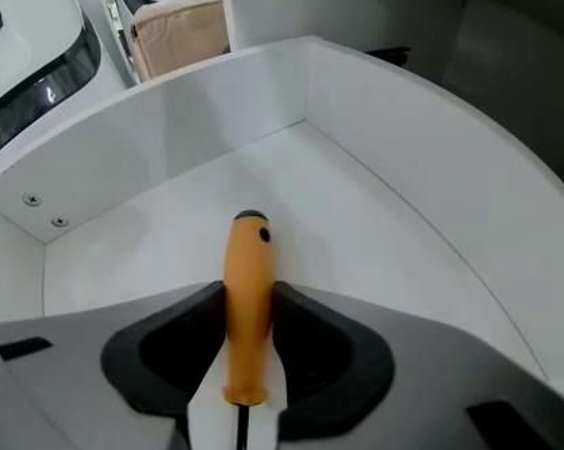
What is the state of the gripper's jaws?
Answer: The jaws are closed around an object with an orange handle.
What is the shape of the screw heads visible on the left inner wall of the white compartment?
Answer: Round
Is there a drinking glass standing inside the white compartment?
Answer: No, there is no drinking glass inside the white compartment.
Let me know the depth of the screwdriver at pixel 246,297.
Answer: 9.9cm
Distance, the screwdriver at pixel 246,297 to the open drawer at pixel 386,210?
Answer: 11.6cm
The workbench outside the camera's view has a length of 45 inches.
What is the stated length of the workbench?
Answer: 45 inches
